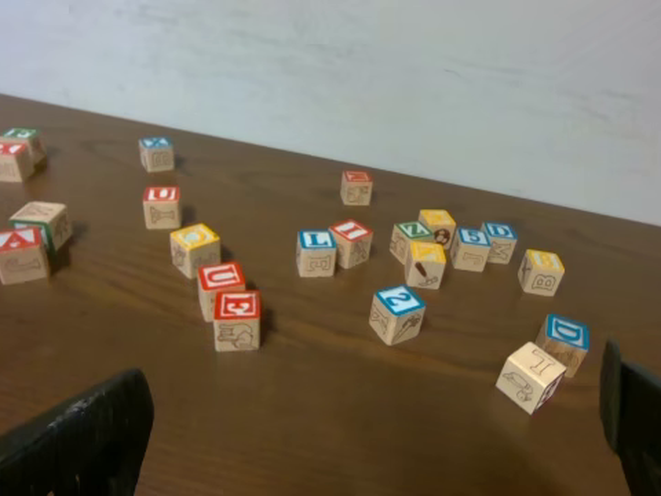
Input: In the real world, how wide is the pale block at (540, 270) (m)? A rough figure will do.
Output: 0.04 m
